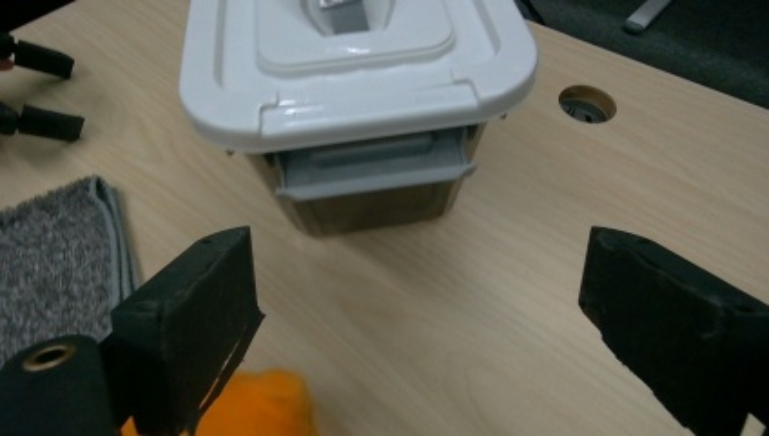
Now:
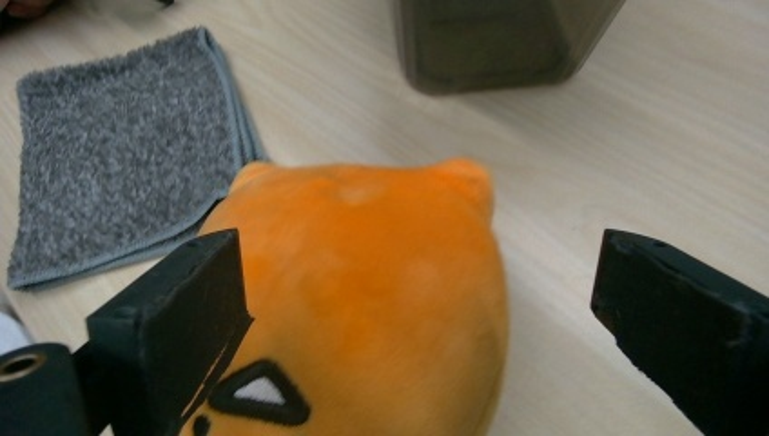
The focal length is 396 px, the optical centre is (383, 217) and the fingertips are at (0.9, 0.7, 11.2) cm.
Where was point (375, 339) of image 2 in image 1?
out of view
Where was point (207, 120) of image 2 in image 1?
[89, 278]
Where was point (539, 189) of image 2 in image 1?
[407, 337]
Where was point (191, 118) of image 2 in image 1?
[74, 276]
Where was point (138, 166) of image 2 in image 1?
[12, 334]
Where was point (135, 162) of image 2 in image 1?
[9, 330]
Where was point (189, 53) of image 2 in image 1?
[80, 203]
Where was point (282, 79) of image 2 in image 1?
[174, 221]
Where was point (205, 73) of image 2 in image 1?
[94, 225]
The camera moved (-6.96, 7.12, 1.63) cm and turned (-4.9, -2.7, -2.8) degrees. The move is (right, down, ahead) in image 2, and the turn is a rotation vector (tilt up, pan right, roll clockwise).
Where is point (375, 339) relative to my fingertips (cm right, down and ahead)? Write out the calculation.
Same point in image 1: out of view, so can't triangulate
Estimated depth ≈ 13.6 cm
Right of the camera = (x - centre x) · depth / focal length = (375 - 383) · 13.6 / 396 = -0.3 cm
Down from the camera = (y - centre y) · depth / focal length = (339 - 217) · 13.6 / 396 = 4.2 cm
Offset = (right, down, depth) - fingertips = (-0.3, 4.2, 13.6) - (0.9, 0.7, 11.2) = (-1.2, 3.5, 2.4) cm
Between the fingers? no
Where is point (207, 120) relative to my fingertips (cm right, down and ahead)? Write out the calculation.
Same point in image 1: (89, 278)
Lens distortion: small
Corrected for the turn = (89, 278) rotated by (4.9, 2.7, 2.8) degrees = (117, 229)
Shift in y = 229 - 120 = 109 px
Pixels from centre = 229 - 217 = 12 px
Depth = (focal length · move down - pixels from centre · move ahead) / shift = (396 · 7.12 - 12 · 1.63) / 109 = (2819.52 - 19.56) / 109 = 2799.96 / 109 = 25.7 cm
Right of the camera = (x - centre x) · depth / focal length = (207 - 383) · 25.7 / 396 = -11.4 cm
Down from the camera = (y - centre y) · depth / focal length = (120 - 217) · 25.7 / 396 = -6.3 cm
Offset = (right, down, depth) - fingertips = (-11.4, -6.3, 25.7) - (0.9, 0.7, 11.2) = (-12.3, -7.0, 14.5) cm
Between the fingers? no
